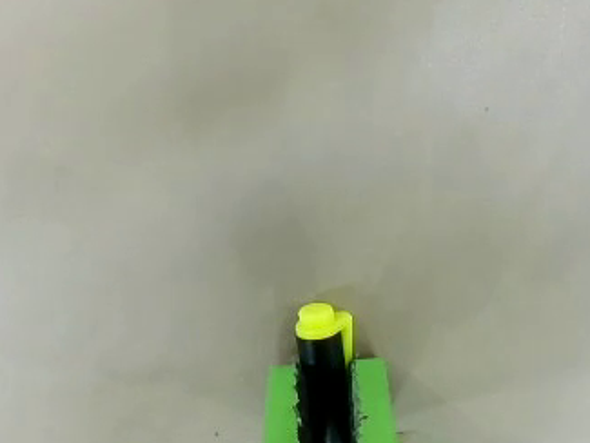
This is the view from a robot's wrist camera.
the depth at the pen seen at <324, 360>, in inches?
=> Around 5.7 in.
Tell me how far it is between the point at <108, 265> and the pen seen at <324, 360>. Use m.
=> Somewhere around 0.057 m.
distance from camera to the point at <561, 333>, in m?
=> Roughly 0.150 m from the viewpoint.
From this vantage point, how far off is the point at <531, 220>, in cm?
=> About 14.1 cm.
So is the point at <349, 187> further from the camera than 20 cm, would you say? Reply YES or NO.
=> NO
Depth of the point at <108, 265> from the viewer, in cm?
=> Its depth is about 15.5 cm.
